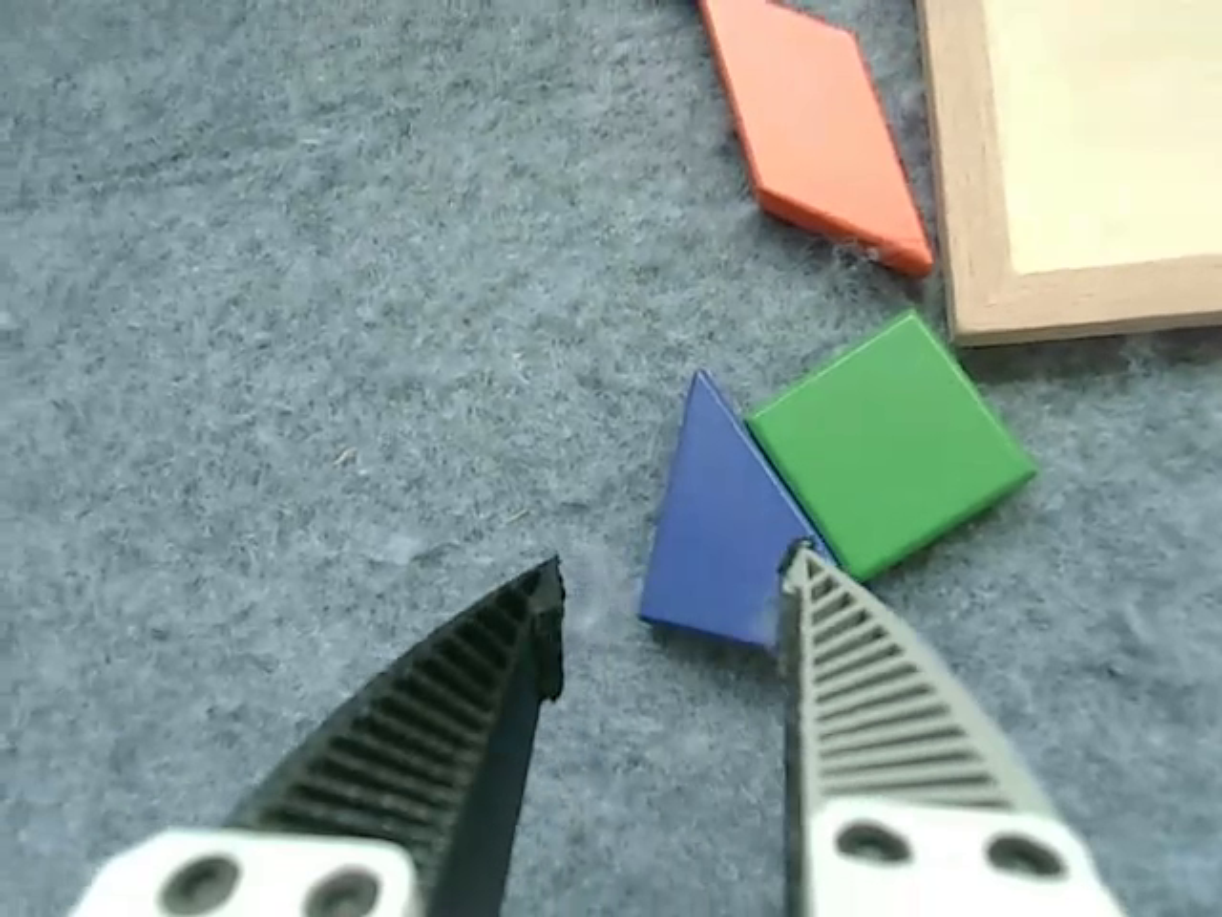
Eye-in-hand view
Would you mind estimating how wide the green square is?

That'd be about 1.3 inches.

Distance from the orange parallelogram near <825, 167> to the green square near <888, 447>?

Around 2.1 inches.

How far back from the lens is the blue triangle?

5.9 inches from the camera.

